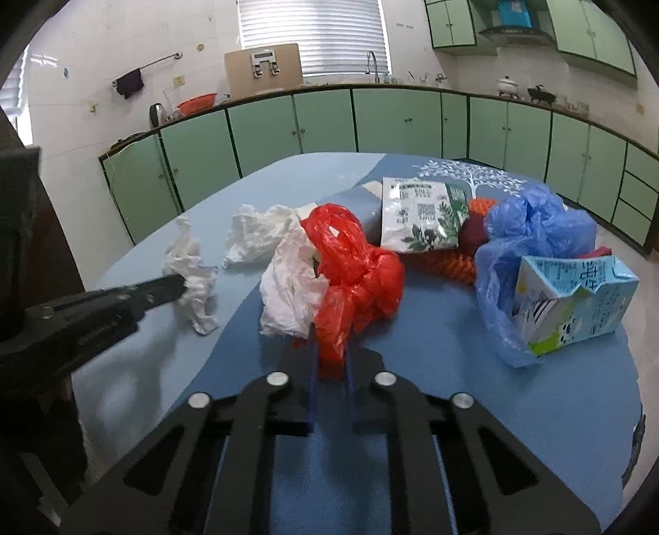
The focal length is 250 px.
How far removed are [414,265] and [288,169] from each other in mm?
381

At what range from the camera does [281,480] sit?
0.08 meters

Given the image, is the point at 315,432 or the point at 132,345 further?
the point at 132,345

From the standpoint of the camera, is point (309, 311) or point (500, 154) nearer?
point (309, 311)

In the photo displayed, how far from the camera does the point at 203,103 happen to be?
1.13 metres

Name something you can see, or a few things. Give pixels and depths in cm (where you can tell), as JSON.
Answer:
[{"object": "packet", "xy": [420, 214], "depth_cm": 17.3}, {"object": "tied plastic bag", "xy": [354, 268], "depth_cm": 12.3}, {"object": "blue bag", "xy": [531, 231], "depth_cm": 11.6}, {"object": "carton", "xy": [577, 301]}]

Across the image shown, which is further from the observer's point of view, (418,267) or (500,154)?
(500,154)

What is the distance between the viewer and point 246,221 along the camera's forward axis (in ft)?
0.67

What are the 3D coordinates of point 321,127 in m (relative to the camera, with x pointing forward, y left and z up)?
(1.522, 0.061, 0.966)

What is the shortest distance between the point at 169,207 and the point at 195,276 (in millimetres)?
1524

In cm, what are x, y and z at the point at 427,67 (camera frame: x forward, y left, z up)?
(194.9, -106.0, 222.1)

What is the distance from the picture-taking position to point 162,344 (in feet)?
0.51

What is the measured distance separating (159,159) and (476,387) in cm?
165.6

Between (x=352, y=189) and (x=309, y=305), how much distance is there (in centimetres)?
12.8

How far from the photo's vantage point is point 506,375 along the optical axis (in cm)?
10.5

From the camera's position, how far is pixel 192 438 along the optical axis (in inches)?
1.94

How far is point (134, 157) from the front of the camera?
1057 millimetres

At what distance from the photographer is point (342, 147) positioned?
5.454 ft
